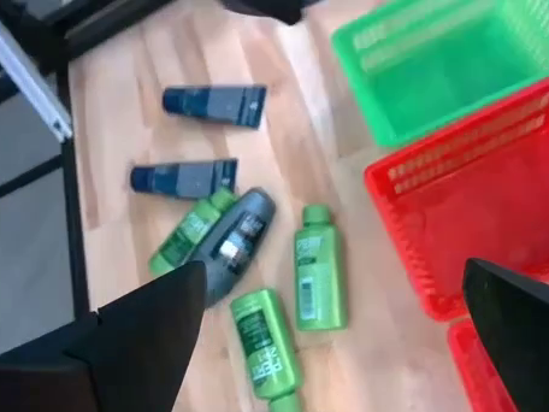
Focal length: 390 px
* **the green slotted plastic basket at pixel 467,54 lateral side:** right
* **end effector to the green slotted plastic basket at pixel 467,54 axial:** 261 mm
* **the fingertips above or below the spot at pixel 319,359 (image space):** above
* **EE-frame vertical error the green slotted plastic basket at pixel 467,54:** up by 67 mm
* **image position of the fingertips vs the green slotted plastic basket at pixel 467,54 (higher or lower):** lower
